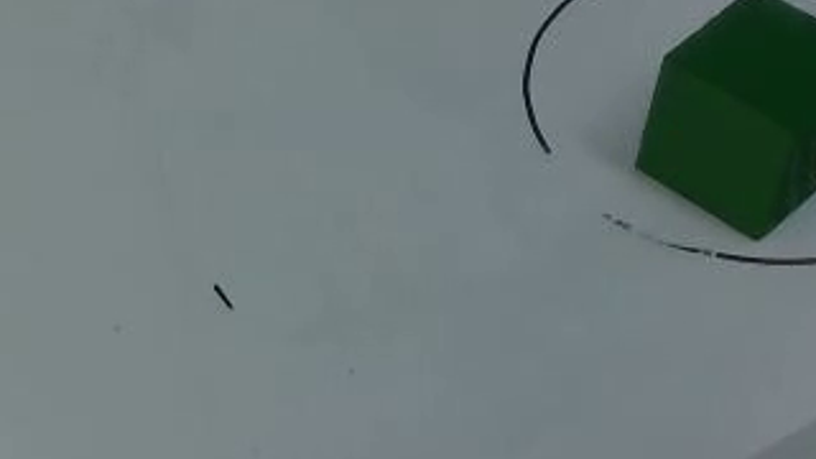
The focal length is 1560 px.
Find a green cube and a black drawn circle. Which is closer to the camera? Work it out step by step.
Green cube: pixel (758, 110), depth ≈ 48.2 cm
Black drawn circle: pixel (534, 85), depth ≈ 56.4 cm
Depths: 48.2 < 56.4
Answer: green cube
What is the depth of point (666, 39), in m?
0.576
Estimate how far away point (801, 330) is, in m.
0.488
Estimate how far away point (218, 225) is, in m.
0.527
